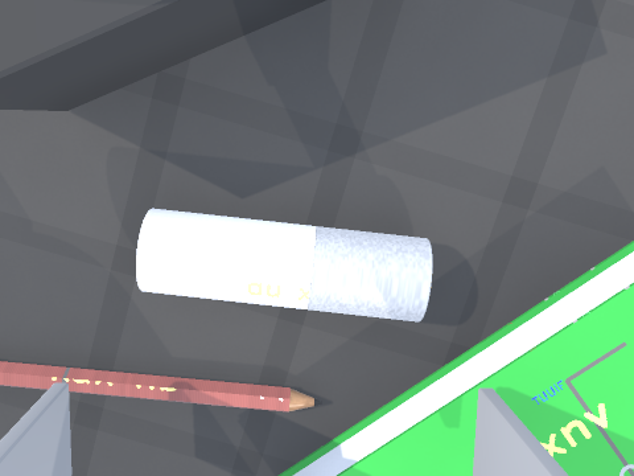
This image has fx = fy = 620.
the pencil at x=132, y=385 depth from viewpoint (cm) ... 17
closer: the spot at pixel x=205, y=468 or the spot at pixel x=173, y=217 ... spot at pixel x=173, y=217
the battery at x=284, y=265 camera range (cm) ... 14
